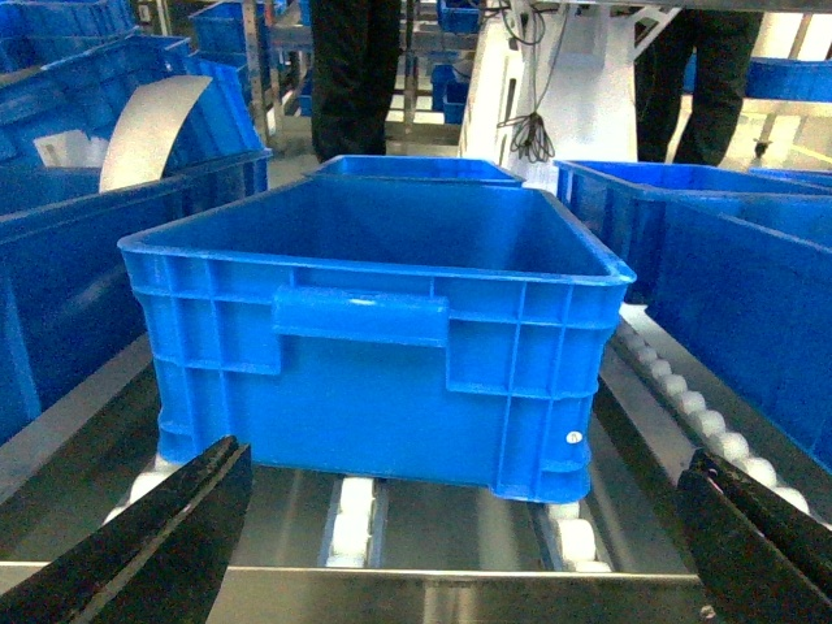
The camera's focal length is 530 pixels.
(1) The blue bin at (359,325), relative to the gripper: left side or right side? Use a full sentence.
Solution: Relative to the end effector, the blue bin at (359,325) falls on the left.
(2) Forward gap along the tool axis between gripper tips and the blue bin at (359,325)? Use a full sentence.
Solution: Looking down the gripper's axis, the fingertips are behind the blue bin at (359,325) by 0.183 meters.
